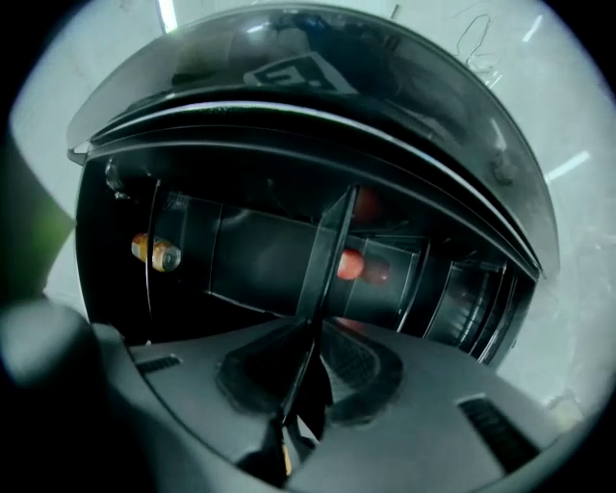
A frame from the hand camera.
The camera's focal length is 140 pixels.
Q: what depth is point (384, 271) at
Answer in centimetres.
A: 32.6 cm
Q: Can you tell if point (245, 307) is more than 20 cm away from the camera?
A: yes
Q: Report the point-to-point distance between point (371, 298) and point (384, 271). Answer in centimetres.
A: 11.0 cm
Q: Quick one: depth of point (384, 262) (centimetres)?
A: 33.3 cm
